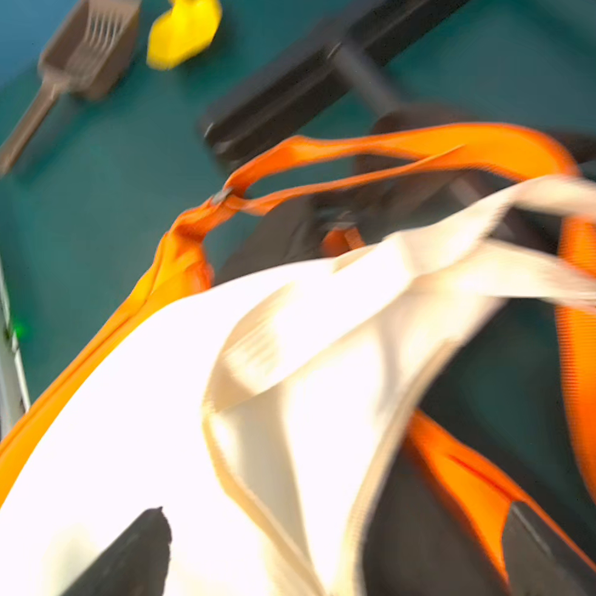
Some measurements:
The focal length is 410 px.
the cream strap near <264, 358> distance (gripper tips) - 9.0 cm
